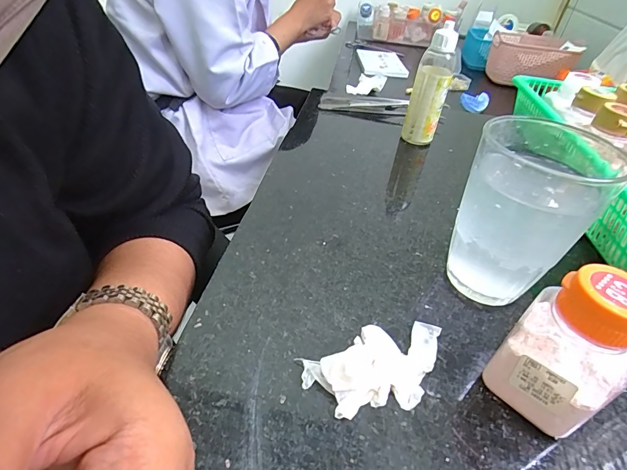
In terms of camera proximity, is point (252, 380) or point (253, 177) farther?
point (253, 177)

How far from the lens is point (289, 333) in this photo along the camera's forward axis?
7.85 inches

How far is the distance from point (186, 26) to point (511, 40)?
620 mm

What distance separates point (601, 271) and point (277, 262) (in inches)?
6.43

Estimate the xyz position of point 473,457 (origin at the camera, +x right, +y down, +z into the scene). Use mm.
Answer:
(67, 94, 160)

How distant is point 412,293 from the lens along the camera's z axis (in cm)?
22.9

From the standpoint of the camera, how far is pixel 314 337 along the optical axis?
0.652 feet

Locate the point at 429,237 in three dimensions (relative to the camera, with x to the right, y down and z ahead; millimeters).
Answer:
(83, 2, 270)

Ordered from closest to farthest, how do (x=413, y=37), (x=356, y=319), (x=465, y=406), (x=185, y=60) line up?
(x=465, y=406) < (x=356, y=319) < (x=185, y=60) < (x=413, y=37)

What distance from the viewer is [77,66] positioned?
17.1cm

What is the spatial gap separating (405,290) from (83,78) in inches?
7.94

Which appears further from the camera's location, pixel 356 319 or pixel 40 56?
pixel 356 319

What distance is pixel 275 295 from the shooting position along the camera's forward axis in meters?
0.22

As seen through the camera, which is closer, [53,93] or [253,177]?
[53,93]

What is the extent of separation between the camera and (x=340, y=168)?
33.4 cm

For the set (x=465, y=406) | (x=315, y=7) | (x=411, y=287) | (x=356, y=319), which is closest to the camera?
(x=465, y=406)

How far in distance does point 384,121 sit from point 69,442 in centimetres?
42.4

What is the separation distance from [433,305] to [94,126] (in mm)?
205

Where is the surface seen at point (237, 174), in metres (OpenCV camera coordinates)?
(-0.157, -0.124, 0.783)

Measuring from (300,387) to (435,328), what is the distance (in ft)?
0.26

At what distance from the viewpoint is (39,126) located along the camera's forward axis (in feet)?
0.53

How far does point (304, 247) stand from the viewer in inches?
9.86

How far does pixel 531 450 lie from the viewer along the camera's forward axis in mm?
164
